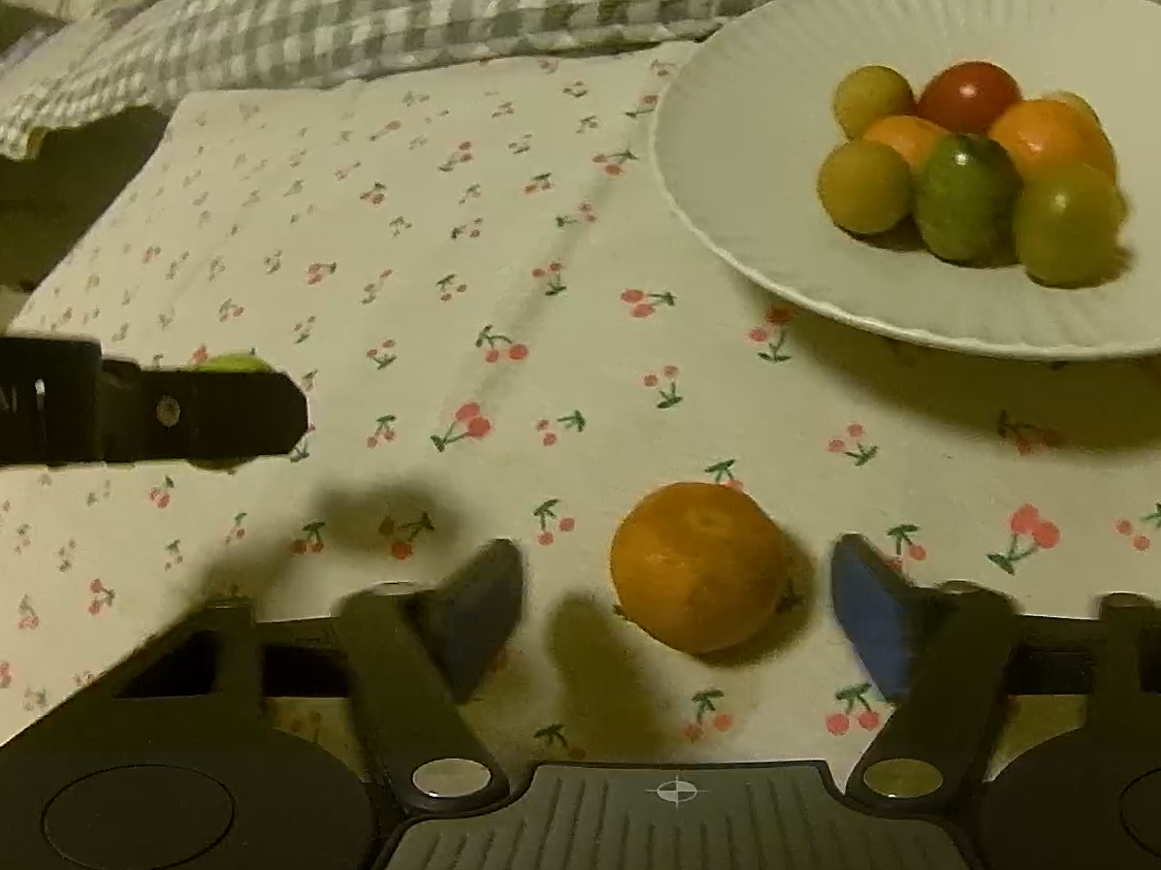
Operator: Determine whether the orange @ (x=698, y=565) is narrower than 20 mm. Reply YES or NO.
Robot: NO.
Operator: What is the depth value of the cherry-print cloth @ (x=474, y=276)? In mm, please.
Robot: Around 260 mm.
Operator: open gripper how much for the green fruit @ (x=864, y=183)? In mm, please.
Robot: Around 26 mm.
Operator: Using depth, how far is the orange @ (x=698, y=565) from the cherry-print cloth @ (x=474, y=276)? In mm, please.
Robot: Around 153 mm.
